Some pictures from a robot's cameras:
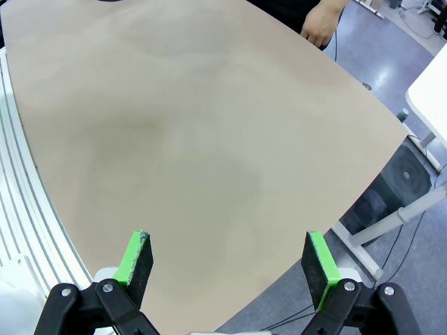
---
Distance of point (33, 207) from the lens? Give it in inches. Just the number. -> 19.1
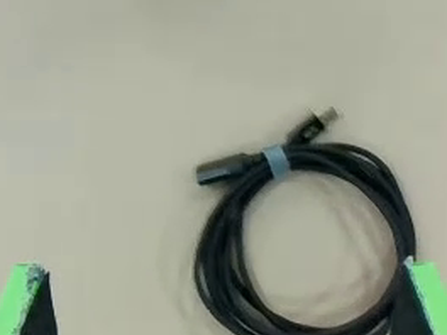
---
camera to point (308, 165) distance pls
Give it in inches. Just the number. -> 14.7
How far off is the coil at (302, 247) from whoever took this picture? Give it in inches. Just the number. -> 14.9
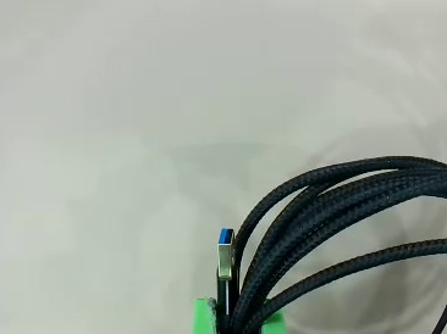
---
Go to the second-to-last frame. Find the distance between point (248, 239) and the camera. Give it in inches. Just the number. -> 15.0
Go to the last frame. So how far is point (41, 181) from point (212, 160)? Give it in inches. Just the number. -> 3.3
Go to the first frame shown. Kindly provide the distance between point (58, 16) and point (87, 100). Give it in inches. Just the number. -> 15.3
